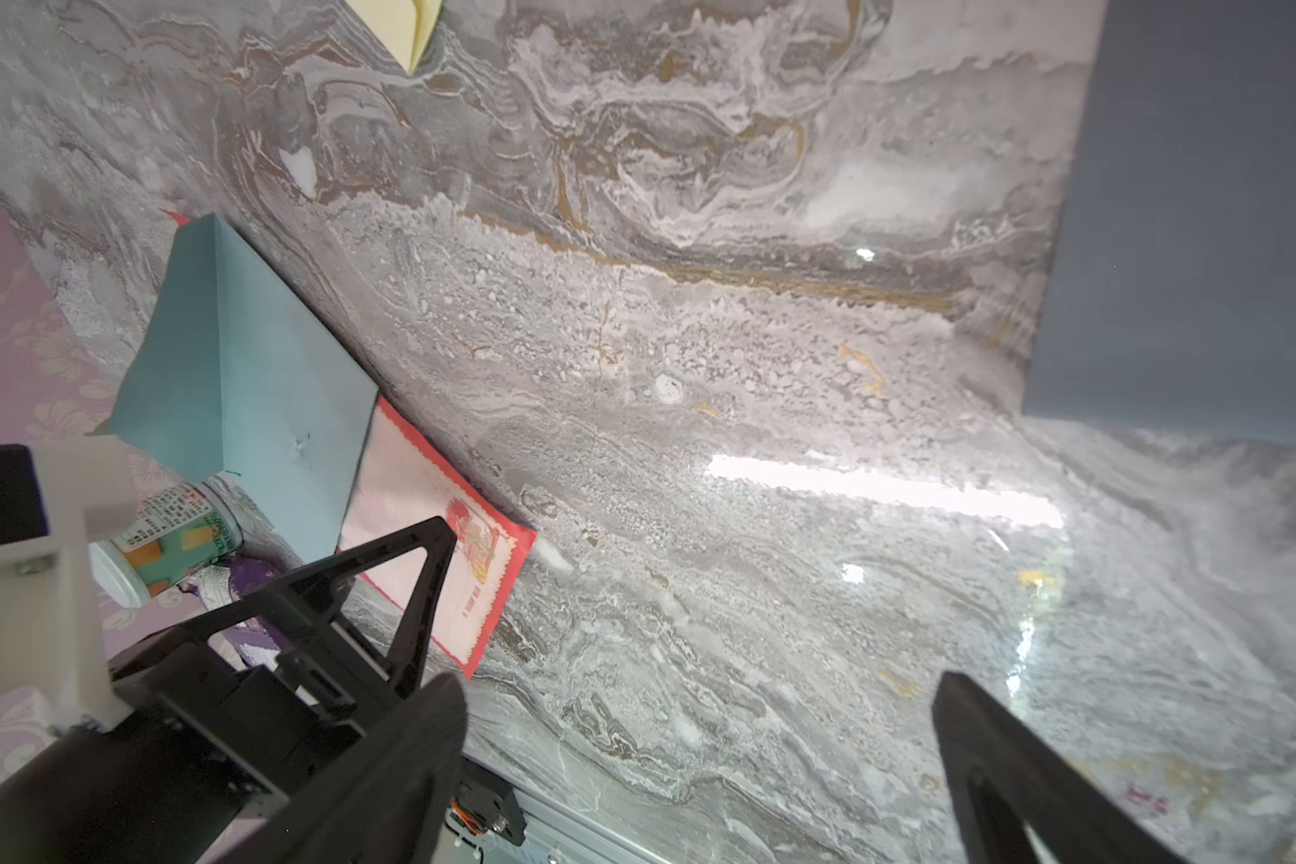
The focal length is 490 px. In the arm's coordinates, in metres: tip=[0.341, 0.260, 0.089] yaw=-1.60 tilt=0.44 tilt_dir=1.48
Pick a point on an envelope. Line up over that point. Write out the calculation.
Envelope: pixel (248, 395)
Going straight down, the gripper lands at: (798, 494)
Gap right in the picture ~ -0.340 m
Gap up in the picture ~ -0.027 m (measured in the arm's xy plane; from this camera angle, the point appears above the landing spot)
Picture right, in the arm's axes = (cos(yaw), sin(yaw)) = (cos(-1.60), sin(-1.60)) = (-0.029, -1.000)
Picture up, in the arm's axes = (-sin(yaw), cos(yaw)) = (1.000, -0.029)
Move = gap right * picture right + gap up * picture up = -0.340 * (-0.029, -1.000) + (-0.027) * (1.000, -0.029) = (-0.017, 0.341) m
Goal = tip + move = (0.341, 0.260) + (-0.017, 0.341) = (0.324, 0.601) m
Distance to move = sqrt((-0.017)**2 + 0.341**2) = 0.341 m
Already lined up (within 0.02 m)? 0.341 >= 0.02, so no
